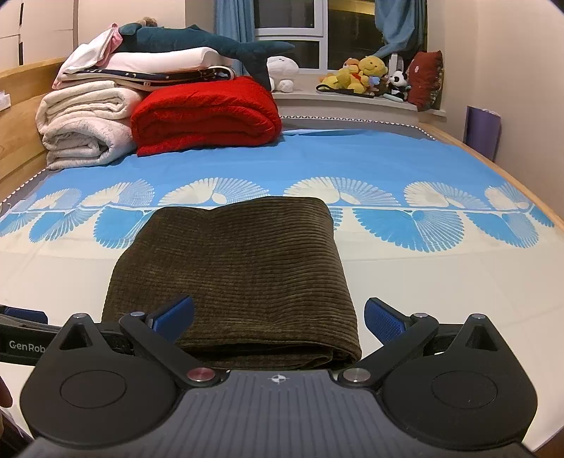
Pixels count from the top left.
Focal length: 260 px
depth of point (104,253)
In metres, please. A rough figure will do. About 0.45 m
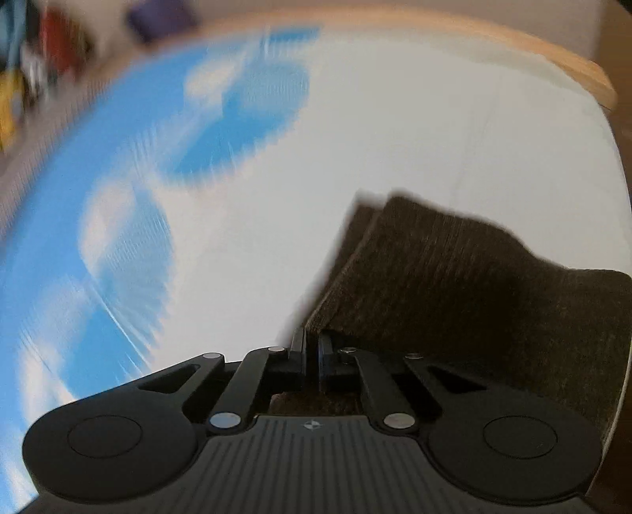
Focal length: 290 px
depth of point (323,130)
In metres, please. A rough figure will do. About 0.29 m
